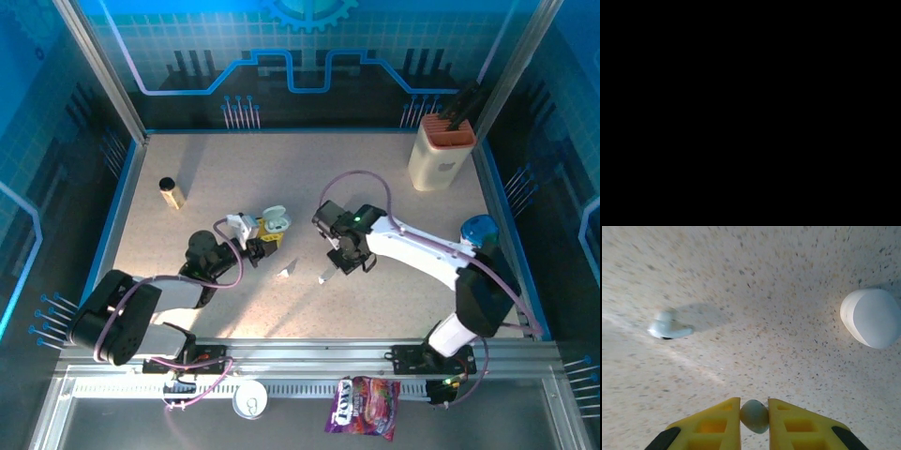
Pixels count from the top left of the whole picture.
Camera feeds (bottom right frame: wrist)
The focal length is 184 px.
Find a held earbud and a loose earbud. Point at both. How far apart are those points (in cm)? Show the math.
Held earbud: at (754, 418), depth ≈ 8.6 cm
Loose earbud: at (667, 329), depth ≈ 14.7 cm
Difference in the image plane ≈ 8.3 cm
Depth difference = 14.7 − 8.6 = 6.1 cm
Straight-line distance = √(difference in the image plane² + depth difference²) = √(8.3² + 6.1²) = 10.3 cm
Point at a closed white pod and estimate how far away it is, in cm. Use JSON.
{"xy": [872, 318], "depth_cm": 15.4}
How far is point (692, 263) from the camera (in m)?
0.145
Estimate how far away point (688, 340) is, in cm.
16.3
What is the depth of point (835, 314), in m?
0.176
